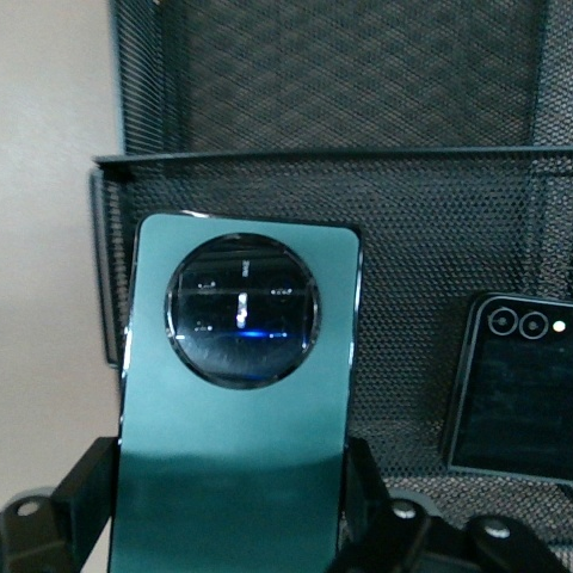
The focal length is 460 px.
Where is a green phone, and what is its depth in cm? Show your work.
Position in the image: (238, 405)
Opposite edges: (122, 390), (347, 410)
Size in the image = sqrt((347 - 122)^2 + (410 - 390)^2) = 226 px
Real size: about 6.8 cm
Depth = focal length * real size / size in the image = 460 * 6.8 / 226 = 13.8 cm
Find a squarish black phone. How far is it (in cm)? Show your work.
Position in the image: (542, 394)
Opposite edges: (525, 476), (560, 302)
Size in the image = sqrt((560 - 525)^2 + (476 - 302)^2) = 177 px
Real size: about 8.1 cm
Depth = focal length * real size / size in the image = 460 * 8.1 / 177 = 21.1 cm
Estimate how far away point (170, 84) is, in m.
0.27
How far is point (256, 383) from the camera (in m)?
0.14
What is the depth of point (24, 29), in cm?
30.9
